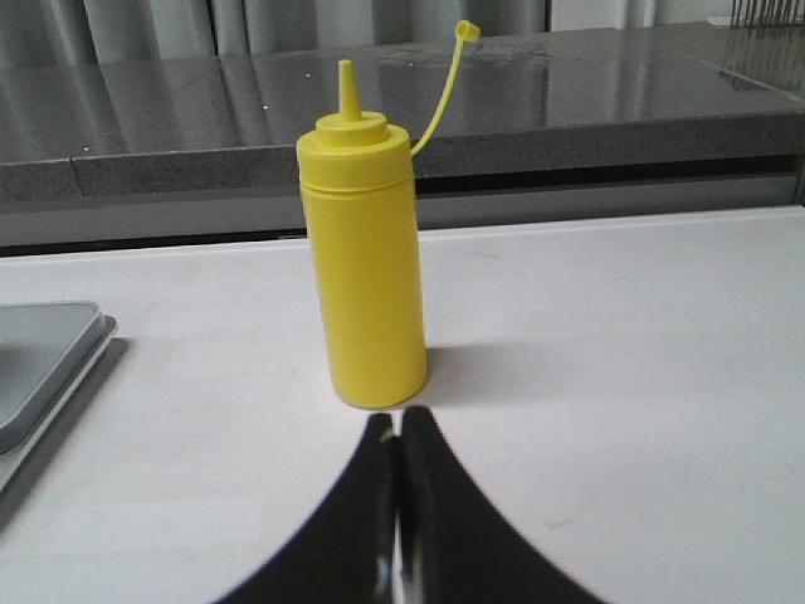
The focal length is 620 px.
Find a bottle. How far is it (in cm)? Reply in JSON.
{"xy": [356, 166], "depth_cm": 31.9}
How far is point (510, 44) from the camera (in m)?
1.024
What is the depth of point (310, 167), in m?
0.328
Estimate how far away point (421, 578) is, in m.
0.070
